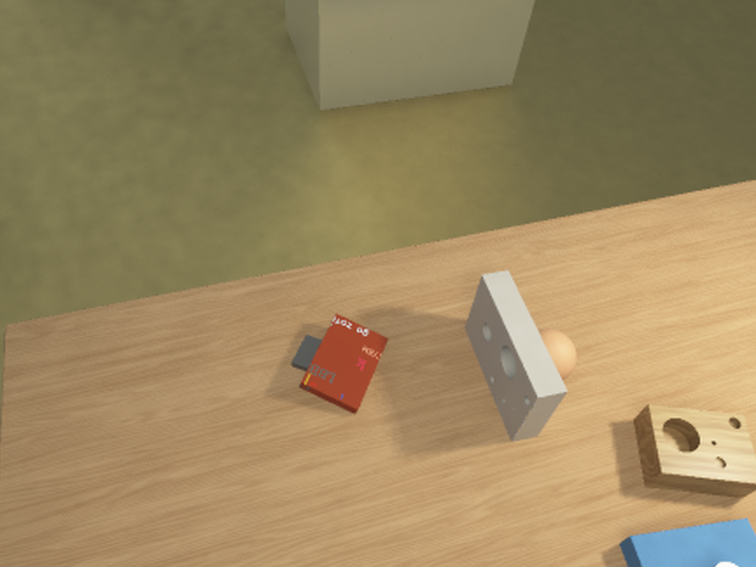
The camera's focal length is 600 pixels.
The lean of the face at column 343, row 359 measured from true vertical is 77 deg.
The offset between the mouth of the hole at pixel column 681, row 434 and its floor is 2.4 centimeters.
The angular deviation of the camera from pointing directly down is 39 deg.
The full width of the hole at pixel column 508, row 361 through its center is 3.7 centimeters.
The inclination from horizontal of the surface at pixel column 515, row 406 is 90 deg.
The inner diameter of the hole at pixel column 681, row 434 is 4.1 centimeters.
